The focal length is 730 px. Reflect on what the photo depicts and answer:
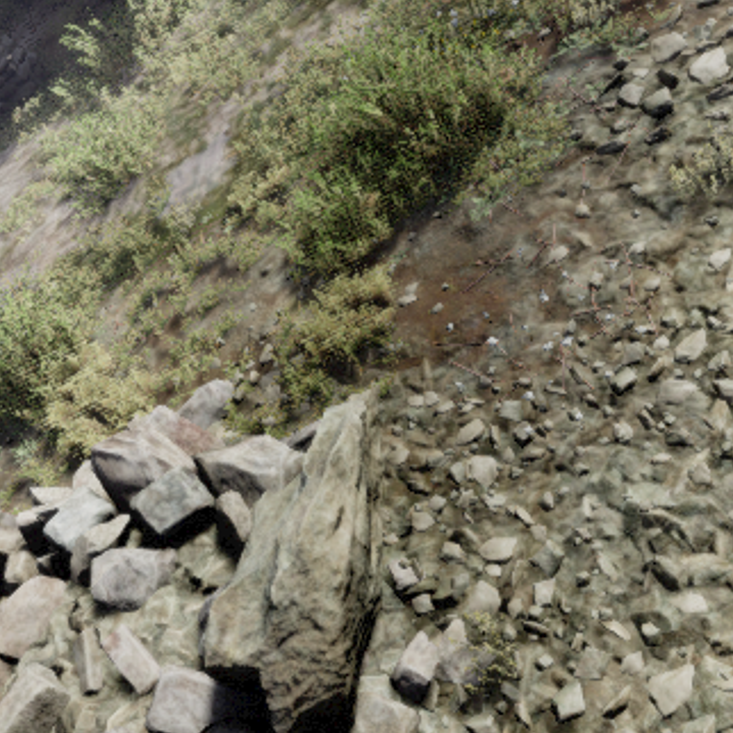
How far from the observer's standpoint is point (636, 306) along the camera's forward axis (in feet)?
14.1

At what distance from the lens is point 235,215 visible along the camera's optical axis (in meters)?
6.92

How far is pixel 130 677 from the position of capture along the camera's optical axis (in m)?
3.98

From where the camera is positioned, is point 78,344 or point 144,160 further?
point 144,160

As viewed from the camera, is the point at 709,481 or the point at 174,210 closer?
the point at 709,481

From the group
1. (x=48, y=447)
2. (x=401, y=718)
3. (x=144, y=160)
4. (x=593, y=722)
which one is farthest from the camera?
(x=144, y=160)

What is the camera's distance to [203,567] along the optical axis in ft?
14.6

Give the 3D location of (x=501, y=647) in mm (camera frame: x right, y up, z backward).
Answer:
(706, -1469, -3578)

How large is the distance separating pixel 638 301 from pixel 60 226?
6680 millimetres

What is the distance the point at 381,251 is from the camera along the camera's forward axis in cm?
578

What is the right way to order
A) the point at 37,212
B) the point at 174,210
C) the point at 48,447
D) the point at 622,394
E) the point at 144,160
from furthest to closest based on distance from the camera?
the point at 37,212
the point at 144,160
the point at 174,210
the point at 48,447
the point at 622,394

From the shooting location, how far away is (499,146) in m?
5.66

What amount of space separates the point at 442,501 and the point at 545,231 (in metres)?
2.03

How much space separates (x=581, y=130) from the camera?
209 inches

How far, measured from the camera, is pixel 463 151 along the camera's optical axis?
19.2 feet

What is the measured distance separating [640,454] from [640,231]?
1559 millimetres

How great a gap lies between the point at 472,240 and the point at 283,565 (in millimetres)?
2918

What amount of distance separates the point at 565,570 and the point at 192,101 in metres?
7.01

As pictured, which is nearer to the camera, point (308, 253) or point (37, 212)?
point (308, 253)

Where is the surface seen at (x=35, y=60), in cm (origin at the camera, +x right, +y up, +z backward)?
(-492, 446, -1207)

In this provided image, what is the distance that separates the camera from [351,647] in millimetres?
3456

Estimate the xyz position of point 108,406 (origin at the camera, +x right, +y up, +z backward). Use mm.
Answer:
(-2132, -377, -6219)

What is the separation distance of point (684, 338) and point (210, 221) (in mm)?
4735
